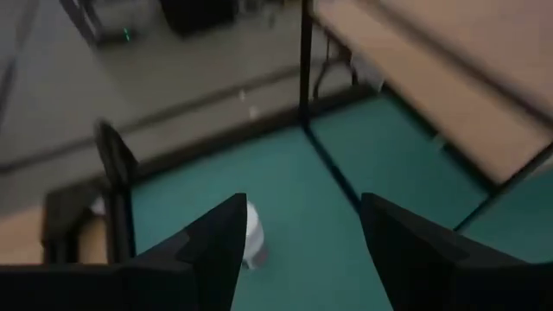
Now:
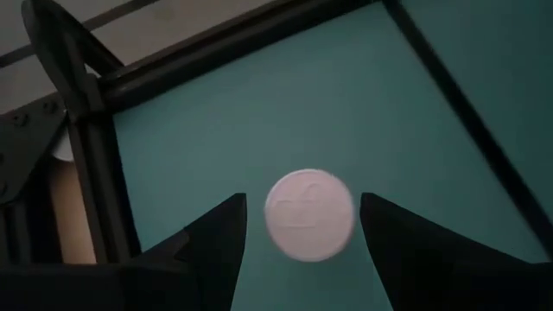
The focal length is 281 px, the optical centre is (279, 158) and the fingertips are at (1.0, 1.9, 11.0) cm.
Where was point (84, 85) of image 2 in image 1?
[120, 169]
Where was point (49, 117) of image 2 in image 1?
[93, 187]
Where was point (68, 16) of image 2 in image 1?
[114, 131]
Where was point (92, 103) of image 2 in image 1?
[123, 179]
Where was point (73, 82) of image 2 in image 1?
[113, 167]
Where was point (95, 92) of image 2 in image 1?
[125, 173]
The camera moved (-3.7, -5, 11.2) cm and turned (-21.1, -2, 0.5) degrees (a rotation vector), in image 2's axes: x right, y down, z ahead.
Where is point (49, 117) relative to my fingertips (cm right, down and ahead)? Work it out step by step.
In image 1: (93, 187)
Lens distortion: small
With the camera's turn undone = (93, 187) rotated by (21.1, 2, -0.5) degrees = (101, 84)
Disparity in x = 101 − 49 = 52 px
Pixels from centre = 101 − 279 = -178 px
Depth = (focal length × move right − pixels from centre × move ahead) / disparity = (281 × (-3.7) − (-178) × 11.2) / 52 = (-1039.7 − (-1993.6)) / 52 = 953.9 / 52 = 18.3 cm
Right of the camera ≈ -15.2 cm
Down from the camera ≈ -2.7 cm
Offset = (right, down, depth) − fingertips = (-15.2, -2.7, 18.3) − (1.0, 1.9, 11.0) = (-16.2, -4.6, 7.3) cm
Between the fingers? no
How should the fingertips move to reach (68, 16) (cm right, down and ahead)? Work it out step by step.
In image 1: (114, 131)
Lens distortion: small
With the camera's turn undone = (114, 131) rotated by (21.1, 2, -0.5) degrees = (109, 21)
Disparity in x = 109 − 68 = 41 px
Pixels from centre = 109 − 279 = -170 px
Depth = (focal length × move right − pixels from centre × move ahead) / disparity = (281 × (-3.7) − (-170) × 11.2) / 41 = (-1039.7 − (-1904)) / 41 = 864.3 / 41 = 21.1 cm
Right of the camera ≈ -16.1 cm
Down from the camera ≈ -10.9 cm
Offset = (right, down, depth) − fingertips = (-16.1, -10.9, 21.1) − (1.0, 1.9, 11.0) = (-17.1, -12.8, 10.1) cm
Between the fingers? no
